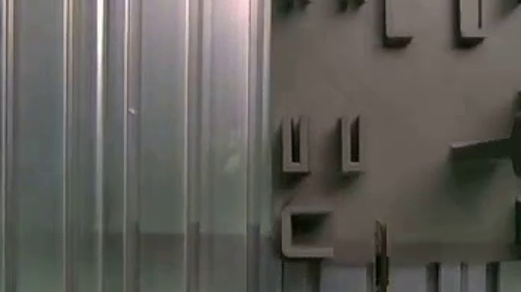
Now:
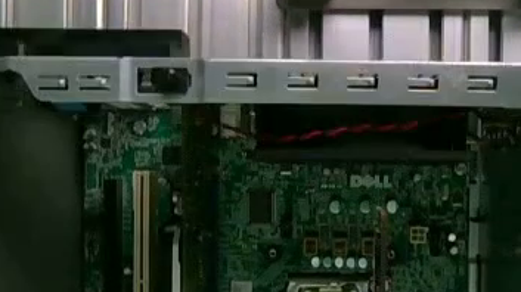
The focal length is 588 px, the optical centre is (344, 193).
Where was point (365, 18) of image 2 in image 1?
[362, 270]
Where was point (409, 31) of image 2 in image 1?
[407, 280]
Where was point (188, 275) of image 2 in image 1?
out of view
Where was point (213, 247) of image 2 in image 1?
out of view
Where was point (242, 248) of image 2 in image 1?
out of view
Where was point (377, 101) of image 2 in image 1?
out of view
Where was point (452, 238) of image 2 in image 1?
out of view
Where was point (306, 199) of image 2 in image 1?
out of view
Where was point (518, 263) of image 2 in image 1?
out of view
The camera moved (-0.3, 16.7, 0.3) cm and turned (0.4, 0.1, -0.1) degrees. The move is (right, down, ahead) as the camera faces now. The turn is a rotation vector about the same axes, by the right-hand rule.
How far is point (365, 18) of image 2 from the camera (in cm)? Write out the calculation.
Match in image 1: (362, 270)
Lens distortion: small
Without the rotation = (362, 270) rotated by (-0.4, -0.1, 0.1) degrees = (361, 274)
Disparity in y = 274 - 18 = 256 px
Pixels from centre = 274 - 193 = 81 px
Depth = (focal length * move down - pixels from centre * move ahead) / disparity = (588 * 16.7 - 81 * 0.3) / 256 = (9819.6 - 24.3) / 256 = 9795.3 / 256 = 38.3 cm
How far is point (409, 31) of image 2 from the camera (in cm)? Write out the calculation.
Match in image 1: (407, 280)
Lens distortion: small
Without the rotation = (407, 280) rotated by (-0.4, -0.1, 0.1) degrees = (406, 284)
Disparity in y = 284 - 31 = 253 px
Pixels from centre = 284 - 193 = 91 px
Depth = (focal length * move down - pixels from centre * move ahead) / disparity = (588 * 16.7 - 91 * 0.3) / 253 = (9819.6 - 27.3) / 253 = 9792.3 / 253 = 38.7 cm
